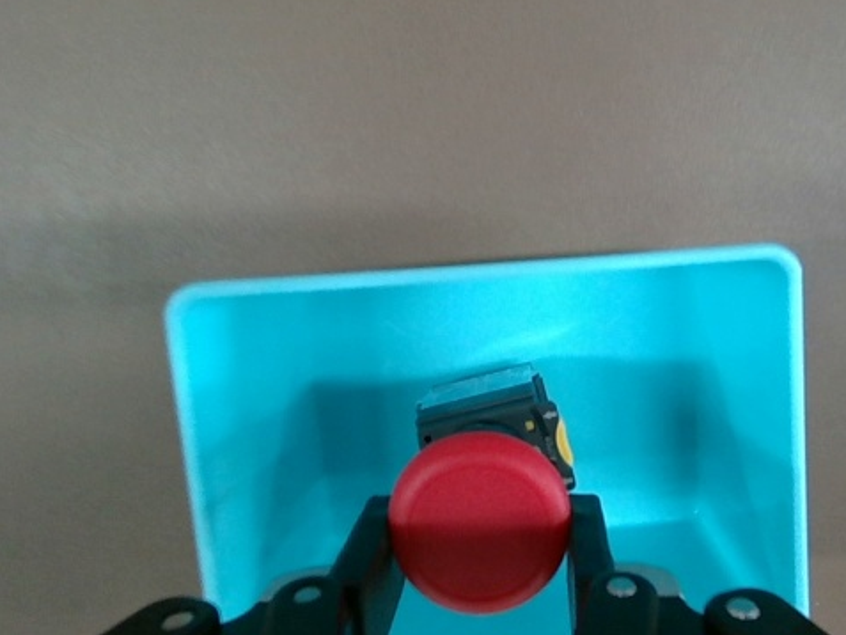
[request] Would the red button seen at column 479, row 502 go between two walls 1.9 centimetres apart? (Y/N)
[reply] N
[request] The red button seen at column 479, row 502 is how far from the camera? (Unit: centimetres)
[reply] 14.1 centimetres
